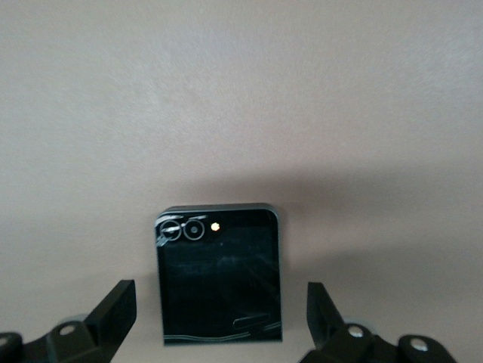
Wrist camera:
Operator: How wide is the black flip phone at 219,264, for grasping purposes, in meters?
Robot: About 0.070 m across.
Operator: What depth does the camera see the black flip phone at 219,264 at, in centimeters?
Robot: Close to 16.9 cm.
